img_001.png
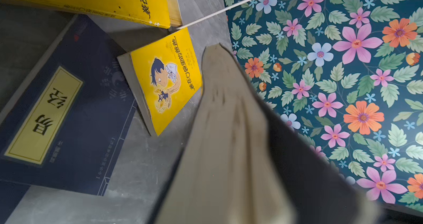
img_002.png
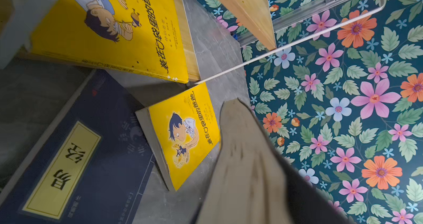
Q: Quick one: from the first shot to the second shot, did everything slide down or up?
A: down
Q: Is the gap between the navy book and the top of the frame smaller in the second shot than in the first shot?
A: no
